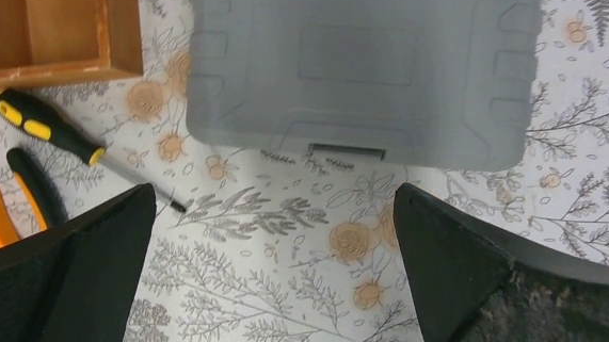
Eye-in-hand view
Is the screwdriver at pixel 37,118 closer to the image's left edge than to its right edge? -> yes
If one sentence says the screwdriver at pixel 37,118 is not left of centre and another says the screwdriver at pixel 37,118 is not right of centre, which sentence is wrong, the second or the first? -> the first
